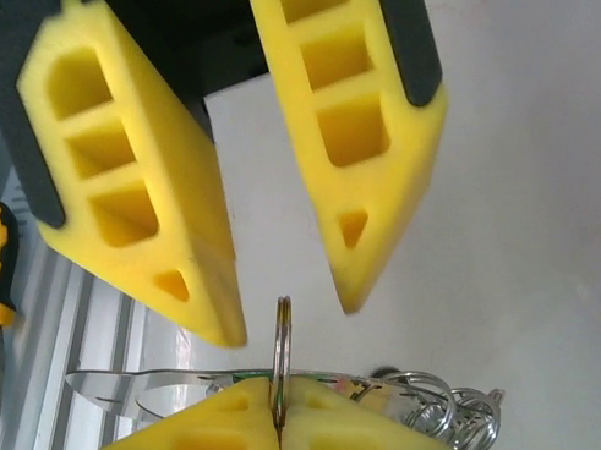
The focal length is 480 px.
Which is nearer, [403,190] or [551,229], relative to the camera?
[403,190]

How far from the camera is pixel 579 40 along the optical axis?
37.7 centimetres

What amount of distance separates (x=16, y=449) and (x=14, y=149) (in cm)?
25.1

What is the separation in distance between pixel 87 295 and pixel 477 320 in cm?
24.1

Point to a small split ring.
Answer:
(282, 350)

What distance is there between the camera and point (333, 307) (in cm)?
28.5

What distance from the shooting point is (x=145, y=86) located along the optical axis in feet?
0.282

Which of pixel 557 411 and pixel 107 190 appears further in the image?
pixel 557 411

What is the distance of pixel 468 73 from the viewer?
0.372 meters

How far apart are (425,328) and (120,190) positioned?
0.227 m

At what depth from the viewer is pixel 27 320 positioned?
11.71 inches

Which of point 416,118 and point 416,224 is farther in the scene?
point 416,224

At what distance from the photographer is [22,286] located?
311 millimetres

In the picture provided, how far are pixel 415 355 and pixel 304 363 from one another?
0.061 metres

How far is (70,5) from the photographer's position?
0.263 ft

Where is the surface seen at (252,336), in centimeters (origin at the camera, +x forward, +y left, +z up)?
(28.0, 2.8, -6.6)

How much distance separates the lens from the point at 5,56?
3.14 inches

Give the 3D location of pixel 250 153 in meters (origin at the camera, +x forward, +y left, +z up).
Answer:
(0.352, 0.037, 0.052)
